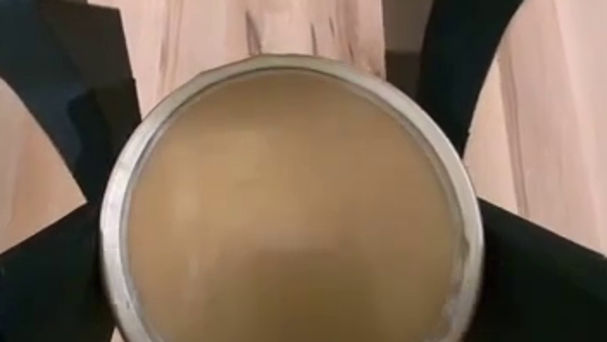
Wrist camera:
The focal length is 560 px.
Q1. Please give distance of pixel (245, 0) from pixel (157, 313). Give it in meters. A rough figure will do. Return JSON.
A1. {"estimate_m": 0.33}

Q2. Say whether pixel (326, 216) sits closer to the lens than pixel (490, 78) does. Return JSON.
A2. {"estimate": true}

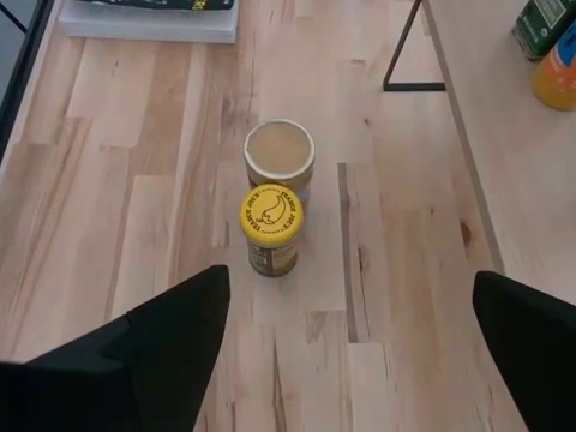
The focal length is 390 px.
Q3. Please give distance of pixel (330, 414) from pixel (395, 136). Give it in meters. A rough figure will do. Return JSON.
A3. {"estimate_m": 0.31}

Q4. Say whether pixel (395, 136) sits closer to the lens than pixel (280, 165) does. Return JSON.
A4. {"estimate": false}

